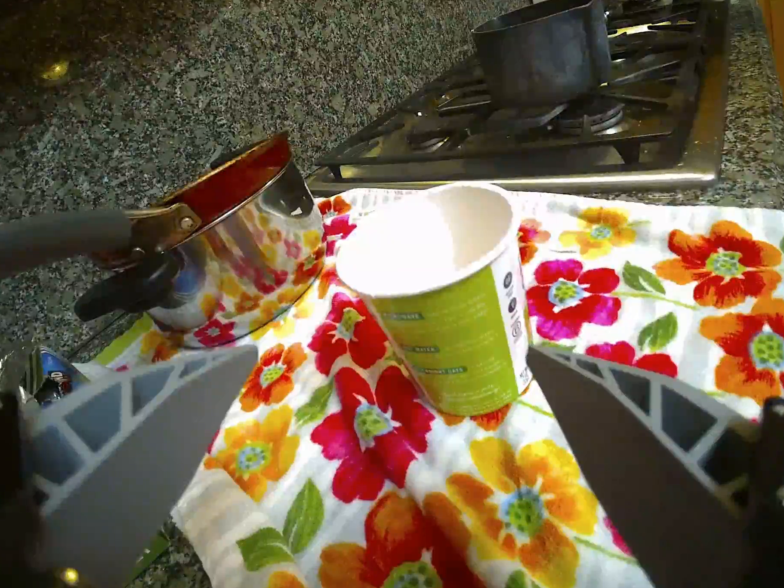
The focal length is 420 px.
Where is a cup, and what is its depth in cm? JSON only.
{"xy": [443, 286], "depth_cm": 15.6}
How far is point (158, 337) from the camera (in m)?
0.40
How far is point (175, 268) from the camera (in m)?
0.27
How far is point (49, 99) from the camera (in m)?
0.43
